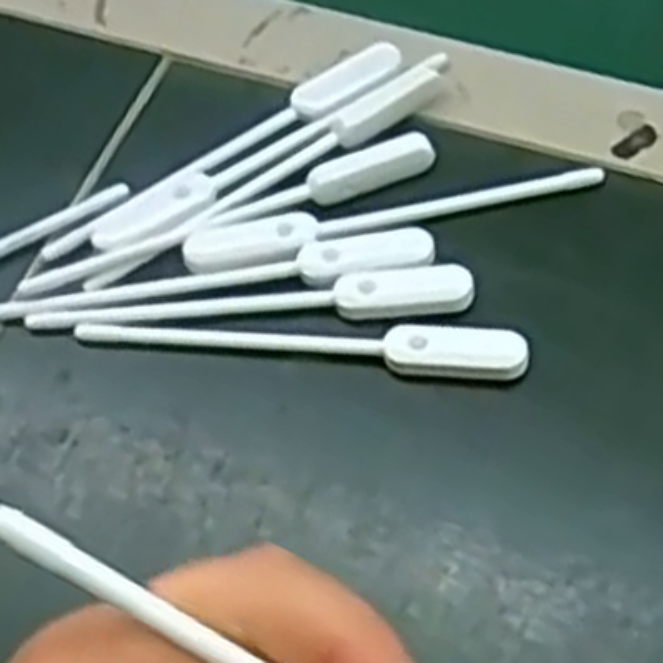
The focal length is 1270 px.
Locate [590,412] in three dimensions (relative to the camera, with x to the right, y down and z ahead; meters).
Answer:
(0.080, 0.025, 0.390)

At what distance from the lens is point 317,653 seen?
0.226 m

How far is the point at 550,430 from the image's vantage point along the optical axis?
0.388 meters

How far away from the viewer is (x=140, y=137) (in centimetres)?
46.4

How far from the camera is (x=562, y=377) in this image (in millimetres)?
397

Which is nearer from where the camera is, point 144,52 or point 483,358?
point 483,358

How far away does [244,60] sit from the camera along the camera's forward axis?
475 mm

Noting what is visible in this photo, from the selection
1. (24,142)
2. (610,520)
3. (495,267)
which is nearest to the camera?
(610,520)

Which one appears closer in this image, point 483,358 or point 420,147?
point 483,358

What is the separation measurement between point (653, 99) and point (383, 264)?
0.398ft

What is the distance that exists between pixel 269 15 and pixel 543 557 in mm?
235

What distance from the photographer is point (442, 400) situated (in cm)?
39.8

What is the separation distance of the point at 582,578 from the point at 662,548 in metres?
0.025

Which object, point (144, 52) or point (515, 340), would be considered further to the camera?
point (144, 52)

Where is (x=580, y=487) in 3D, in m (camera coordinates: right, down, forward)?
(0.074, 0.046, 0.378)

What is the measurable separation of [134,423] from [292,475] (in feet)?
0.173

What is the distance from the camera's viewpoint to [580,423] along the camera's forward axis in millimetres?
389

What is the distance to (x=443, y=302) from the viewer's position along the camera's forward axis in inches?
16.04

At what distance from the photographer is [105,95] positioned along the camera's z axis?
1.538ft

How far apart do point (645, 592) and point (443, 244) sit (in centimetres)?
13.1

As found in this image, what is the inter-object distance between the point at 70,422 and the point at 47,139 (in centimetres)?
11.4

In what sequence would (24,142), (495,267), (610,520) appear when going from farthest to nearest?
(24,142), (495,267), (610,520)

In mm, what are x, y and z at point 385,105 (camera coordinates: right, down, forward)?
(19, -80, 449)
